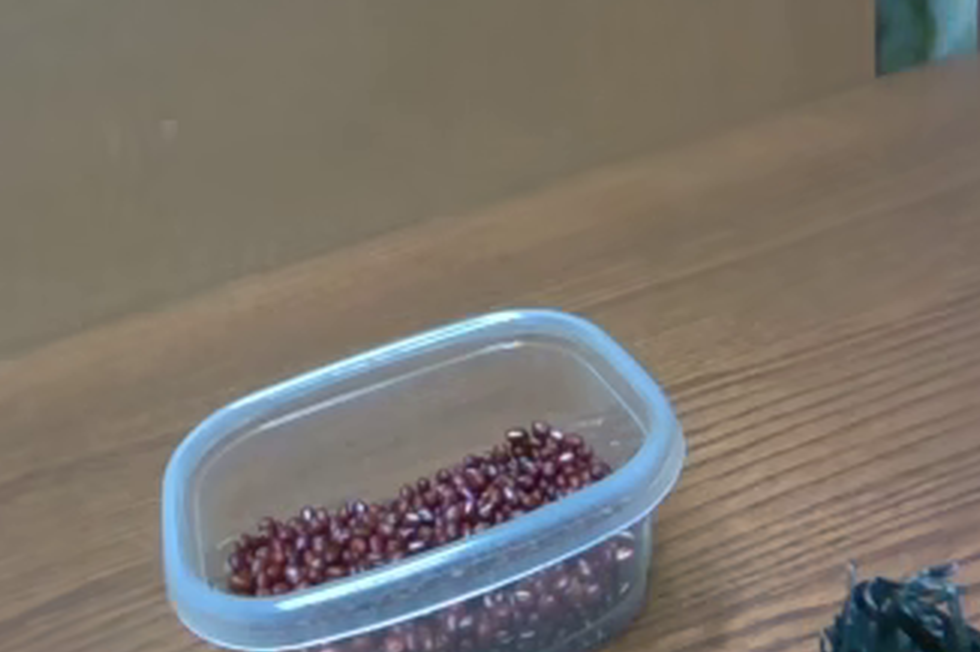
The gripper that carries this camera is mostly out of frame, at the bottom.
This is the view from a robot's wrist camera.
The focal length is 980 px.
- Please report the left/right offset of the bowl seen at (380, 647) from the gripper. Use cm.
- right 0.4 centimeters
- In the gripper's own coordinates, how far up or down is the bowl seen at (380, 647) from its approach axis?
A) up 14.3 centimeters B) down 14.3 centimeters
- B) down 14.3 centimeters
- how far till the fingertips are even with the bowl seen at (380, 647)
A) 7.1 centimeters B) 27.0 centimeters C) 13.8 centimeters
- C) 13.8 centimeters
